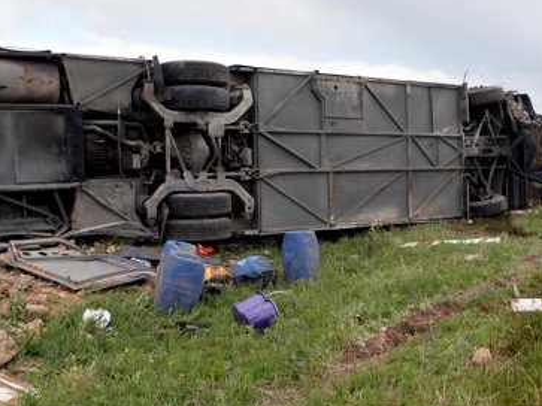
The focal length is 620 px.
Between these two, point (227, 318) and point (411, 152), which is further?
point (411, 152)

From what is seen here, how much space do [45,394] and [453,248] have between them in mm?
5785

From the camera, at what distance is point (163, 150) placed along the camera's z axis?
28.4 feet

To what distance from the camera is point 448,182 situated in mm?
11265

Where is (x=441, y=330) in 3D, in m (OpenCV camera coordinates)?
(1.44, 1.08, 5.11)

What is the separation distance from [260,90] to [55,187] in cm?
320

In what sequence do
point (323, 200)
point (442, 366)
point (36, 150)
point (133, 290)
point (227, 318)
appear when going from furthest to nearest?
point (323, 200) → point (36, 150) → point (133, 290) → point (227, 318) → point (442, 366)

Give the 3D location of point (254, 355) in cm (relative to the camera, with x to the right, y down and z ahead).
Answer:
(-12, 118, 475)

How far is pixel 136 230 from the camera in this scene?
28.0 ft

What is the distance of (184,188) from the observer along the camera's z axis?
8.56 m

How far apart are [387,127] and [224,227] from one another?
11.9 ft

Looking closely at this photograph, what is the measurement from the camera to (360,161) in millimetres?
10259

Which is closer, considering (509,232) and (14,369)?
(14,369)

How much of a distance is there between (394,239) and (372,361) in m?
4.69

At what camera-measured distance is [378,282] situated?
656 cm

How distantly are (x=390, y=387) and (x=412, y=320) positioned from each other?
163 cm

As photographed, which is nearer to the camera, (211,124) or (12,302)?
(12,302)

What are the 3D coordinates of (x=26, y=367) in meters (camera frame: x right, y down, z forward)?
(-1.83, 1.24, 4.78)

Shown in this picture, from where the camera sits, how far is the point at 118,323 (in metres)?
5.62

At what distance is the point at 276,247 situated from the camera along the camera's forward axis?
30.9ft

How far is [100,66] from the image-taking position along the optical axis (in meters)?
8.39

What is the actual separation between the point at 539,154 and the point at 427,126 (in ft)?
11.4

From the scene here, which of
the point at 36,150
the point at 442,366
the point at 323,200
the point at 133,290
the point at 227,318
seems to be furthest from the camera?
the point at 323,200
